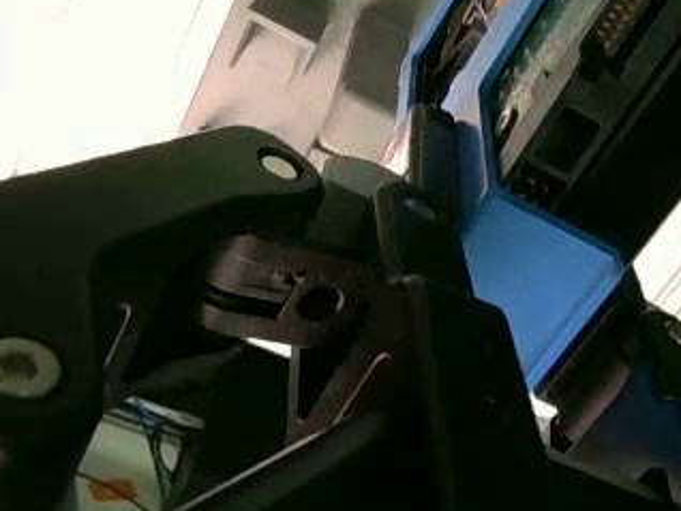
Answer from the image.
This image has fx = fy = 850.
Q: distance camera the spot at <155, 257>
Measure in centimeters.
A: 9.3 cm
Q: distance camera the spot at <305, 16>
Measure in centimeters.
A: 45.0 cm
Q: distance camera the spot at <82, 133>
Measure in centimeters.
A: 52.3 cm
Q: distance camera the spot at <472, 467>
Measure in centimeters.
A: 7.5 cm
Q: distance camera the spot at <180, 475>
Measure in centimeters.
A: 144.4 cm
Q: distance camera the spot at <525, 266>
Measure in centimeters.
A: 12.9 cm
